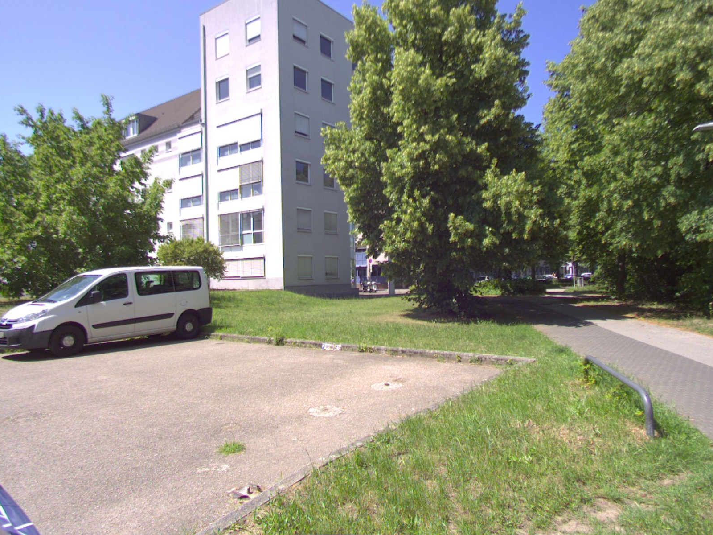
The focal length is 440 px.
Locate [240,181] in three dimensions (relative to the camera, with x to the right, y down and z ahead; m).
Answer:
(-7.81, -5.63, 29.75)

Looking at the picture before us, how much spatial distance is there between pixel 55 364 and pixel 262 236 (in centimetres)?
2069

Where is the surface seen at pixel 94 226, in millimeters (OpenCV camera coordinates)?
(-10155, -1551, 16879)

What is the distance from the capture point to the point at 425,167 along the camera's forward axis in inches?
504

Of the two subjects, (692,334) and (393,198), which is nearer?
(692,334)

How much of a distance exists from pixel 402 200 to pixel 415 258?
6.06ft

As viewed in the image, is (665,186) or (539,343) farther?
(665,186)

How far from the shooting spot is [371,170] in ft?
47.5

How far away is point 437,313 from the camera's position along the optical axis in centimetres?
1556

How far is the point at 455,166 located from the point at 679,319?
752 centimetres

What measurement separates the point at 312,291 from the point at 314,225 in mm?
4347

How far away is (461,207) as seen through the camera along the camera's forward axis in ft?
44.2

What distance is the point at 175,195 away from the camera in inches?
1318

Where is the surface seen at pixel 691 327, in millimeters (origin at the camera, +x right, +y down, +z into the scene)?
(8057, 1415, 11022)

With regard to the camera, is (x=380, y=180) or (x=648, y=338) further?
(x=380, y=180)

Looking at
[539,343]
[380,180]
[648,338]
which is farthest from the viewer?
[380,180]

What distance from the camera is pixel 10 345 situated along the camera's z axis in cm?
867

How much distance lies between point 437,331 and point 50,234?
14.8 m

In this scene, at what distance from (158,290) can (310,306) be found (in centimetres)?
1062

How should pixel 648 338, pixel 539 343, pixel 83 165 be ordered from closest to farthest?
pixel 539 343 < pixel 648 338 < pixel 83 165

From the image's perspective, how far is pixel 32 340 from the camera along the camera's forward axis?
8722 millimetres

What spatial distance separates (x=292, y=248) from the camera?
28348 mm

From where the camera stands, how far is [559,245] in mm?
13808
